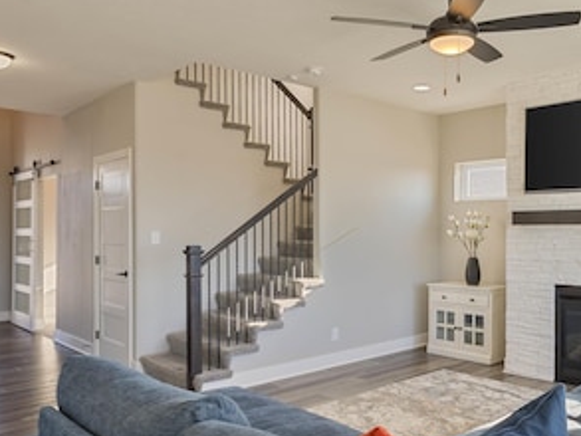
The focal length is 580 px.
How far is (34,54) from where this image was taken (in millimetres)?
5028

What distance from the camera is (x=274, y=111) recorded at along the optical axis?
6805 millimetres

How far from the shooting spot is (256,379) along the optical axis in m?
5.28

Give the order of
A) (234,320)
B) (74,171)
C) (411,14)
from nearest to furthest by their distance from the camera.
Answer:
1. (411,14)
2. (234,320)
3. (74,171)

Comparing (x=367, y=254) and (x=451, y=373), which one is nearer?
(x=451, y=373)

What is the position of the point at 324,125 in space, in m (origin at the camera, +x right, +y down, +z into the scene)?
(0.37, -0.92, 5.86)

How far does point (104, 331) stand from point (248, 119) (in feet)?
8.77

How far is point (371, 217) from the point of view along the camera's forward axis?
619cm

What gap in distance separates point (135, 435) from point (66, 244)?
6.15 meters

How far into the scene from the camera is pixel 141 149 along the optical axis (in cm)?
573

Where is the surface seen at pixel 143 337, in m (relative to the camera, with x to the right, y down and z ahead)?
(-1.32, 1.13, 5.71)

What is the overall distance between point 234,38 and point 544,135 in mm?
2724

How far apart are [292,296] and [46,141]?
4294 millimetres

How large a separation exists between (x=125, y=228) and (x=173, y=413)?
441 cm

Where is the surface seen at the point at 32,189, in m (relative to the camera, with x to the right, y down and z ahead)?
(-3.38, -0.37, 8.62)

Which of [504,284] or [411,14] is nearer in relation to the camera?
[411,14]

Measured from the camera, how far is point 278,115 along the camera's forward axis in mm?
6839

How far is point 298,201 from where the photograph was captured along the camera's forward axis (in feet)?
22.7

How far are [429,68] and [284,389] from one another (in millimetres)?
3046

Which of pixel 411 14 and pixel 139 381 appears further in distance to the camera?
pixel 411 14

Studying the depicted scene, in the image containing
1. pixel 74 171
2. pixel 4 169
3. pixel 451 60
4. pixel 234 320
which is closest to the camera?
pixel 451 60

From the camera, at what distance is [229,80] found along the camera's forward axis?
6346 mm

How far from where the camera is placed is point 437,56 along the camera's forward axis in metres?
4.56
